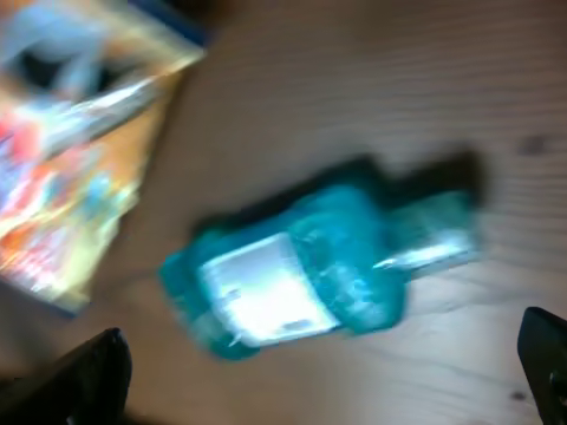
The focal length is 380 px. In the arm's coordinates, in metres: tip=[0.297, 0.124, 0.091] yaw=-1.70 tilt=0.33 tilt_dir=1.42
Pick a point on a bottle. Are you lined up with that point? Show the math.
Bottle: at (291, 273)
Spot straight below the gripper: (374, 219)
Offset right in the image: about -0.034 m
Offset up in the image: about -0.027 m
Image right, in the arm's axes = (cos(yaw), sin(yaw)) = (cos(-1.70), sin(-1.70)) = (-0.129, -0.992)
Image up, in the arm's axes = (-sin(yaw), cos(yaw)) = (0.992, -0.129)
Move = offset right * image right + offset up * image up = -0.034 * (-0.129, -0.992) + (-0.027) * (0.992, -0.129) = (-0.022, 0.037) m
New position = tip + move = (0.297, 0.124) + (-0.022, 0.037) = (0.275, 0.161) m
Length of the move = sqrt((-0.022)^2 + 0.037^2) = 0.043 m
Lined up (within 0.02 m)? 0.043 >= 0.02, so no
